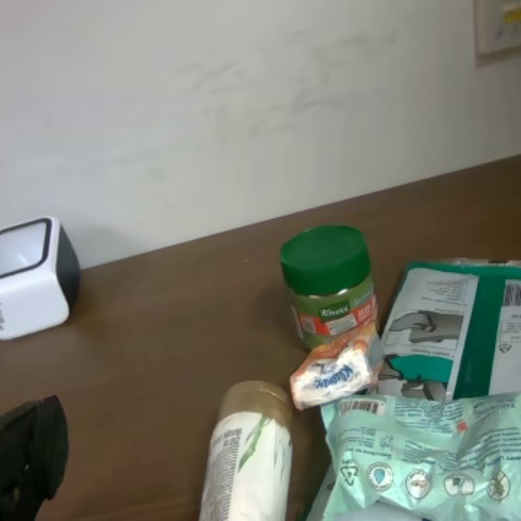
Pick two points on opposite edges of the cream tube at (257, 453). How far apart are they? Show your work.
True span ~ 4.6 cm
Edge pixels: (209, 448), (291, 457)
Apparent span = sqrt((291 - 209)**2 + (457 - 448)**2) = 82 px
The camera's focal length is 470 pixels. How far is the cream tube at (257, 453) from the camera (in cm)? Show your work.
Depth = focal length * true span / apparent span = 470 * 4.6 / 82 = 26.4 cm
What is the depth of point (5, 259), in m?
0.518
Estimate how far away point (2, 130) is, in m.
0.541
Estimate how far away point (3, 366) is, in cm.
46.9
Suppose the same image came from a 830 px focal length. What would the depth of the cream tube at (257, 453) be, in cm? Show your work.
Depth = focal length * true span / apparent span = 830 * 4.6 / 82 = 46.6 cm
